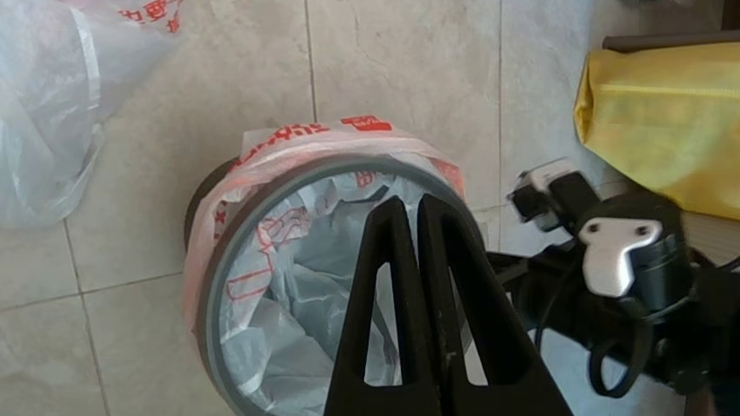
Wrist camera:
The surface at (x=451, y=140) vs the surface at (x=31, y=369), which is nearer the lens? surface at (x=31, y=369)
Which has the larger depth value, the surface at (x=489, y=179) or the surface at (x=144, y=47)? surface at (x=489, y=179)
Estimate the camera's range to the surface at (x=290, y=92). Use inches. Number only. 28.0
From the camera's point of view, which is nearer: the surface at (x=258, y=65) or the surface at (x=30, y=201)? surface at (x=30, y=201)
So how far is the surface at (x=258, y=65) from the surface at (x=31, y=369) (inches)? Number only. 17.3
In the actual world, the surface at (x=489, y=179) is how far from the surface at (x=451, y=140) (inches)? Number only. 3.7
